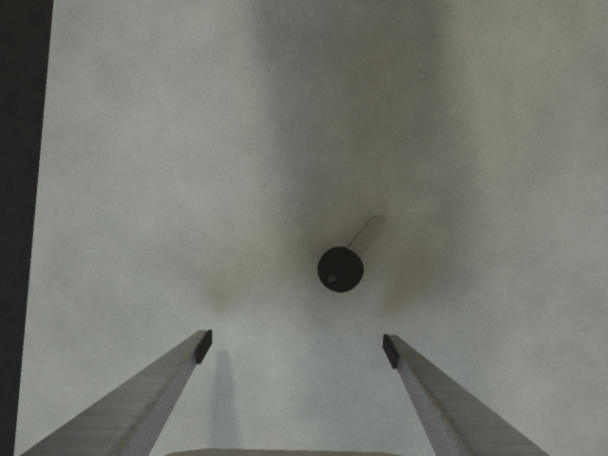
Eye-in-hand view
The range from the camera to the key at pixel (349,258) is 14.3 centimetres.
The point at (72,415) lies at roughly 15.6 centimetres from the camera.
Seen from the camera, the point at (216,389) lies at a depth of 15.4 centimetres.
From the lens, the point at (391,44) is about 13.4 centimetres away.
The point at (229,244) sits 14.5 centimetres from the camera.
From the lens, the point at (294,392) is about 15.5 centimetres away.
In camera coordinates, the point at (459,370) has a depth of 15.3 centimetres.
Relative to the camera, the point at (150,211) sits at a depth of 14.3 centimetres.
